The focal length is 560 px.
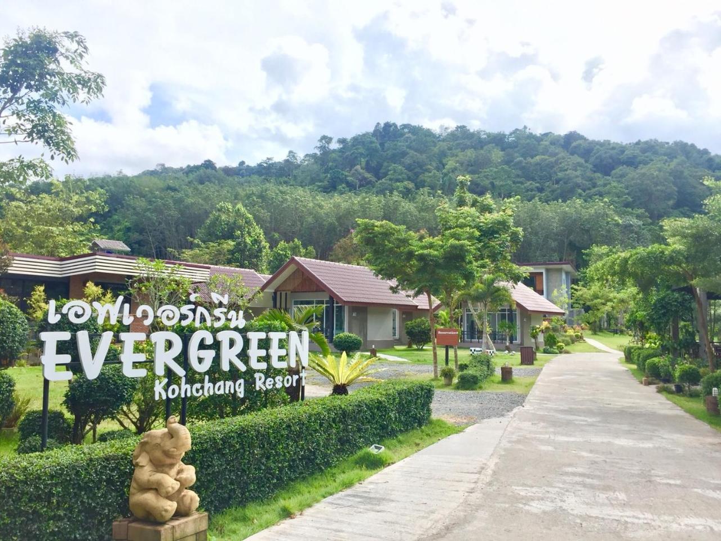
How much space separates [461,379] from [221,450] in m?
11.2

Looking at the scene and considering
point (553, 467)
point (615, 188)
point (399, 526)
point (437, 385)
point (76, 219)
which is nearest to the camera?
point (399, 526)

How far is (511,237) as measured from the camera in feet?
67.1

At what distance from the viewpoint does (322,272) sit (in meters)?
28.3

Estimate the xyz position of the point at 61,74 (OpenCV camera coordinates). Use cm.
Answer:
(-857, -562, 1593)

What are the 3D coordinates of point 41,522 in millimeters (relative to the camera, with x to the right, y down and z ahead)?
(-2301, 1817, 4011)

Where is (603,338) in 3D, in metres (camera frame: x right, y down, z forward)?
(19.45, 5.41, 44.54)

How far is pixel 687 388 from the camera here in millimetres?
15059

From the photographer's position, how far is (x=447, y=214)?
19.2 metres

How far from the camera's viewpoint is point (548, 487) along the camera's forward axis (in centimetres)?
661

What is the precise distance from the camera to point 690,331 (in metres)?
18.8

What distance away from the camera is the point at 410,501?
19.7 ft

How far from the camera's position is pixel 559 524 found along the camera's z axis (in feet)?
17.6

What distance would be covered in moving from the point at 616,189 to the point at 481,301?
165 ft

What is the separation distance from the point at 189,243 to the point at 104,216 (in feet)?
32.4

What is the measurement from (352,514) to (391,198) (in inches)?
2291

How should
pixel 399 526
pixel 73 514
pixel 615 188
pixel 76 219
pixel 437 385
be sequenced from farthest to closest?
pixel 615 188, pixel 76 219, pixel 437 385, pixel 399 526, pixel 73 514

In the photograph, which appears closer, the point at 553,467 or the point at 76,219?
the point at 553,467

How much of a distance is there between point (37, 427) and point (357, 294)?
21.7 metres

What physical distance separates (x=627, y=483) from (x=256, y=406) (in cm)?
483

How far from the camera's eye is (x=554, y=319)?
37601mm

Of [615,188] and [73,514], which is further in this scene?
[615,188]
